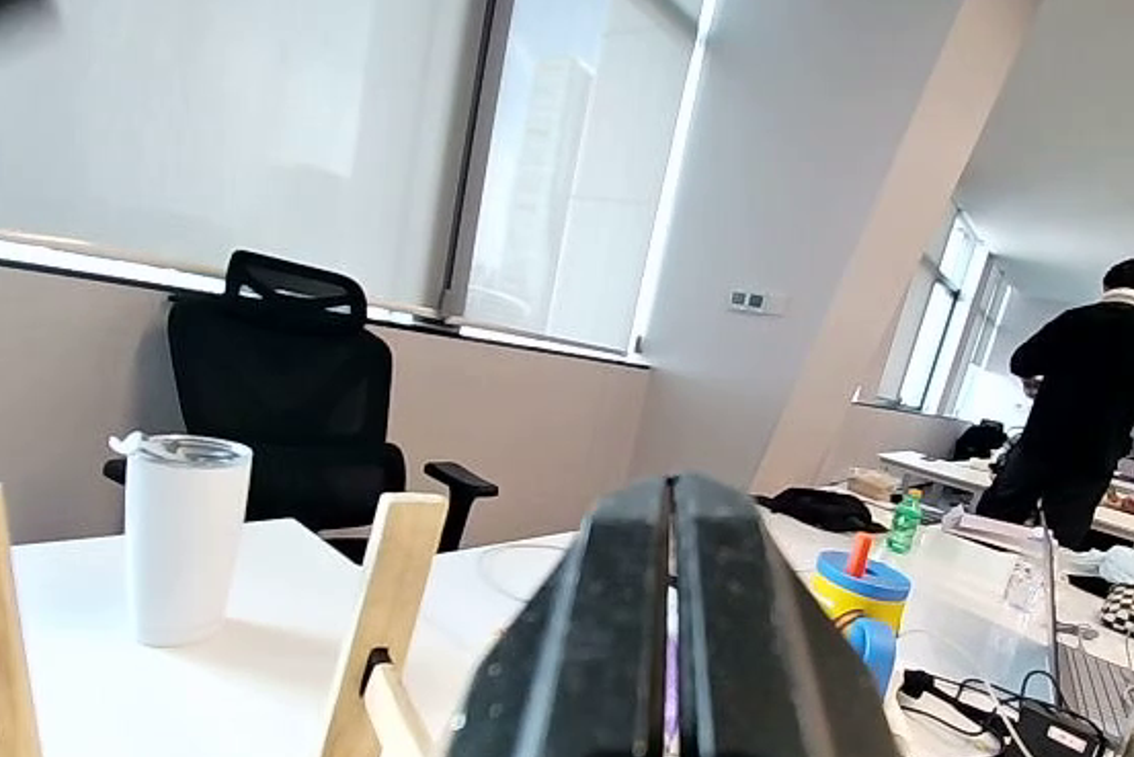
1. Longest side of the white tumbler — how long? Roughly is fine.
182 mm
2. How far is the white tumbler from where the picture was taken? Roughly is fine.
513 mm
3. What is the depth value of the stool leg? Roughly is fine.
250 mm
